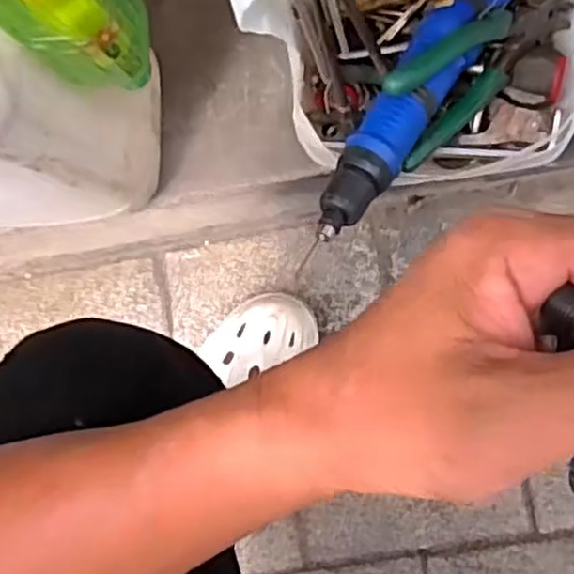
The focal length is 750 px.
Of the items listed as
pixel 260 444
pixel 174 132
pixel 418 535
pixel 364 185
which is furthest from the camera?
pixel 418 535

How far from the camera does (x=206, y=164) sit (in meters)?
0.678

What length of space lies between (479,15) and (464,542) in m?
0.535

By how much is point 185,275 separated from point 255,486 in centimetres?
63.2

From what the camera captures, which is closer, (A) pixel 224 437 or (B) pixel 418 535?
(A) pixel 224 437

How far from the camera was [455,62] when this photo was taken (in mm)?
547

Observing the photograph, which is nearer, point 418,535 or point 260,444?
point 260,444

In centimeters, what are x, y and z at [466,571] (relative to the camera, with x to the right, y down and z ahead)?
(19.4, 30.7, 78.8)

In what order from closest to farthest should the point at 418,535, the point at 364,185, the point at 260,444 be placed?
the point at 260,444 < the point at 364,185 < the point at 418,535

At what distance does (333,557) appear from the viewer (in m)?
0.815

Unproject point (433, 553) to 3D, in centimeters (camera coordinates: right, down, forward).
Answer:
(16.0, 29.0, 79.6)

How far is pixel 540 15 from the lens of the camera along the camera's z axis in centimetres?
57.8

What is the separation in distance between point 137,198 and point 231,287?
228 millimetres

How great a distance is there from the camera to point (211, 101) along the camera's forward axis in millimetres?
678

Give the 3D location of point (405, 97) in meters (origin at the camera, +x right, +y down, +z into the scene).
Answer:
(0.083, -0.132, 0.522)

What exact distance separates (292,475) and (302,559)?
635mm

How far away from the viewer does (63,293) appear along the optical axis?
2.860 ft

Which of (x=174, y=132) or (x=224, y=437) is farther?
(x=174, y=132)

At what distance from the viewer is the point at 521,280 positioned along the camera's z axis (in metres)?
0.210

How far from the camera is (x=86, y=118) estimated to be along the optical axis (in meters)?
0.521

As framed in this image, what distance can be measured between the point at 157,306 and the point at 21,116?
43.7 cm

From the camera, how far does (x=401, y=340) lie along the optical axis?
213mm

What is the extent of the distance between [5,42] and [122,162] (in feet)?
0.583
